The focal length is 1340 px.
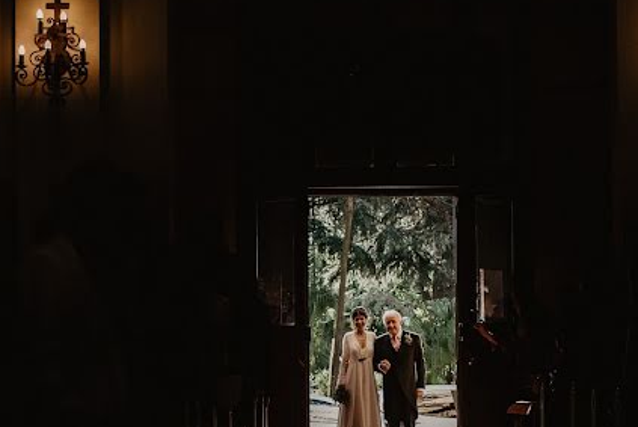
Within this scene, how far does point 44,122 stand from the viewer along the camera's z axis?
319 inches

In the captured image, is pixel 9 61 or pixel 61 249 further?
pixel 9 61

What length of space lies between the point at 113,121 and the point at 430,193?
133 inches

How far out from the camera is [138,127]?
8322 mm

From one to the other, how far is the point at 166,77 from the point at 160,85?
6 cm

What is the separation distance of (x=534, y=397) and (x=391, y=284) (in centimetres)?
1136

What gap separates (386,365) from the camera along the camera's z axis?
12.1 m

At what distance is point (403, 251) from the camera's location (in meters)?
19.3

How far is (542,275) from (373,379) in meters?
2.95

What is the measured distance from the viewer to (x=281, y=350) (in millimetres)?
10425

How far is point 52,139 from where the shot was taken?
8.08 metres

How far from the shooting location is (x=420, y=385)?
12.1 meters

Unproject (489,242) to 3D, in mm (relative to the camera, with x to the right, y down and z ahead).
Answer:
(1336, 225, 10442)

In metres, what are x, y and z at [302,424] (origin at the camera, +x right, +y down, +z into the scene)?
(-0.13, 1.66, 10.49)

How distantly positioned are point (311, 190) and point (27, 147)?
3122 millimetres

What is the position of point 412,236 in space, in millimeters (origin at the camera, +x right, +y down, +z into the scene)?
(1355, 329, 19344)

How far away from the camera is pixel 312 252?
19.7 metres

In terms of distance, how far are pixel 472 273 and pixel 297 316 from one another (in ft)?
4.69

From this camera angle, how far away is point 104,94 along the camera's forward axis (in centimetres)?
819
